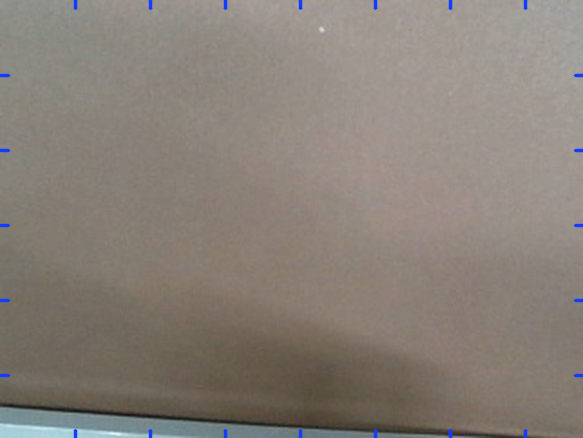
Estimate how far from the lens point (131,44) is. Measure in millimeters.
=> 189
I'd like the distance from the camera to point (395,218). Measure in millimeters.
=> 190
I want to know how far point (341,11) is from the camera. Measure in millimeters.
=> 179
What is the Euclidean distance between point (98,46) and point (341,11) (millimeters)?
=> 63
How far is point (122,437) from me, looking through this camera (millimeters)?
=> 202
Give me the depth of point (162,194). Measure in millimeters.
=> 198
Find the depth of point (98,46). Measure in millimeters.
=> 190
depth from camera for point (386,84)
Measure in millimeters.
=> 182
